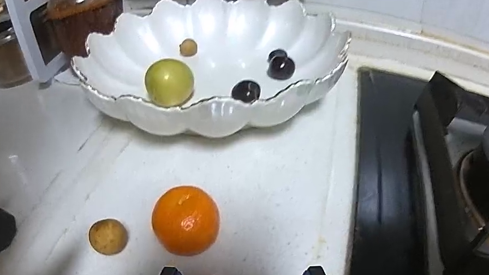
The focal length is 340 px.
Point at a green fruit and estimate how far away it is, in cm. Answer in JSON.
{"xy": [168, 81], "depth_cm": 30.1}
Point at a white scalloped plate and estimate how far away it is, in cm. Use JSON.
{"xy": [235, 34], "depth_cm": 42.1}
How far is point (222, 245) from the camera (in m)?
0.228
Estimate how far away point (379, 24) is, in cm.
39.8
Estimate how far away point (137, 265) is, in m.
0.219
